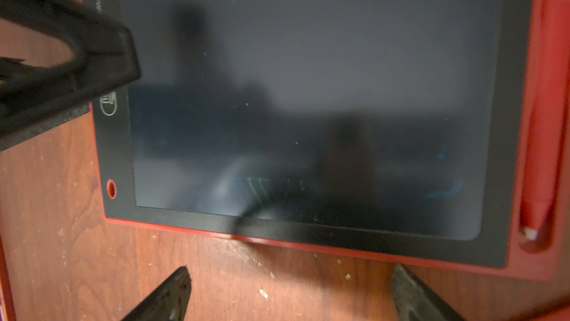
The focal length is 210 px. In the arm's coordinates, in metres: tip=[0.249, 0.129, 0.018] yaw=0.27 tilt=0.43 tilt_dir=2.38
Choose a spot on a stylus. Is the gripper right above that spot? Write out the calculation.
Stylus: pixel (541, 150)
Where the gripper would land: (299, 269)
Error right in the image ≈ 0.087 m
Error up in the image ≈ 0.057 m
Image right, in the arm's axes = (cos(yaw), sin(yaw)) = (cos(0.27), sin(0.27)) = (0.964, 0.267)
Image up, in the arm's axes = (-sin(yaw), cos(yaw)) = (-0.267, 0.964)
Move = error right × image right + error up × image up = 0.087 × (0.964, 0.267) + 0.057 × (-0.267, 0.964) = (0.069, 0.078) m
Target = tip + move = (0.249, 0.129) + (0.069, 0.078) = (0.318, 0.207) m
Distance to move = √(0.069² + 0.078²) = 0.104 m
Lined up (within 0.02 m)? 0.104 ≥ 0.02, so no
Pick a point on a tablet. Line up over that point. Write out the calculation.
Tablet: pixel (316, 118)
Where the gripper would land: (299, 269)
Error right in the image ≈ 0.007 m
Error up in the image ≈ 0.068 m
Image right, in the arm's axes = (cos(yaw), sin(yaw)) = (cos(0.27), sin(0.27)) = (0.964, 0.267)
Image up, in the arm's axes = (-sin(yaw), cos(yaw)) = (-0.267, 0.964)
Move = error right × image right + error up × image up = 0.007 × (0.964, 0.267) + 0.068 × (-0.267, 0.964) = (-0.011, 0.067) m
Target = tip + move = (0.249, 0.129) + (-0.011, 0.067) = (0.238, 0.196) m
Distance to move = √((-0.011)² + 0.067²) = 0.068 m
Lined up before the move (within 0.02 m)? 0.068 ≥ 0.02, so no
